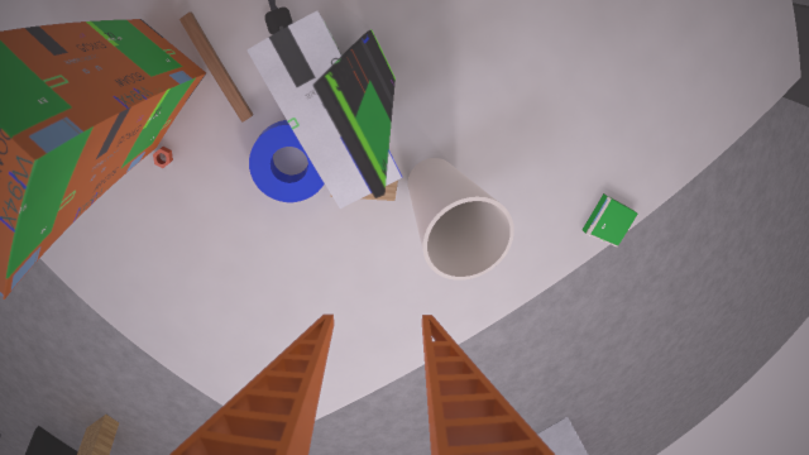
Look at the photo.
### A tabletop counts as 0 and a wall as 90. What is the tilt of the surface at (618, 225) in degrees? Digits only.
0

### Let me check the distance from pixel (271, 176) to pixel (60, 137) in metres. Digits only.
0.207

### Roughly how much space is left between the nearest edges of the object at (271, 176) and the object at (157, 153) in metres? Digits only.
0.076

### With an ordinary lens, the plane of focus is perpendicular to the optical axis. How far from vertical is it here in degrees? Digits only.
59

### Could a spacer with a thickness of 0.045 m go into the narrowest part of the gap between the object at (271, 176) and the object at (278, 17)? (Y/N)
Y

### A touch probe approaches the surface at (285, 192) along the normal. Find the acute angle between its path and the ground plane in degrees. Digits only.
90

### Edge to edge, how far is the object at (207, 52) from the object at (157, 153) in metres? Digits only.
0.072

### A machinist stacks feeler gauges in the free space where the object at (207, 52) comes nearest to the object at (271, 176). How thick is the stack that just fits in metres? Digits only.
0.016

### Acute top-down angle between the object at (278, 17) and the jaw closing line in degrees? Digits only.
76

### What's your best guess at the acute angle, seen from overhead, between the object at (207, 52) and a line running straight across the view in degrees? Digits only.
64

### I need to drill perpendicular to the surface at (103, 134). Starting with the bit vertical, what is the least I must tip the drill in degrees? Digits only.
90

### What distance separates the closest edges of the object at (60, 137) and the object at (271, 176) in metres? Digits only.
0.070

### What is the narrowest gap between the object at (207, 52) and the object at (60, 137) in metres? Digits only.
0.005

